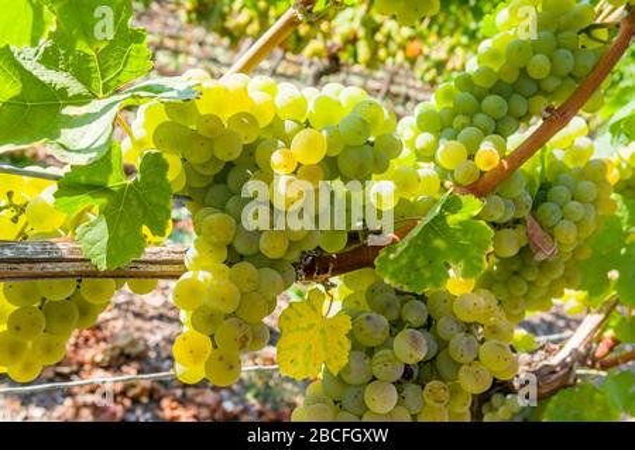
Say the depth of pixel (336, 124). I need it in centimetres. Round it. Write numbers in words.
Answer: Fifty-two centimetres.
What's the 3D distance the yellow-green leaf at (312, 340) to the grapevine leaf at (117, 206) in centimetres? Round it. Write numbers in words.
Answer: Eleven centimetres.
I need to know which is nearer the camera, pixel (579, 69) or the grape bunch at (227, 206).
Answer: The grape bunch at (227, 206).
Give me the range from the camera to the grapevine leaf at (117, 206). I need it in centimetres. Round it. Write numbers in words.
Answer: Forty-eight centimetres.
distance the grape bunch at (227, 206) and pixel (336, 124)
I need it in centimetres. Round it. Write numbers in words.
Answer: Six centimetres.
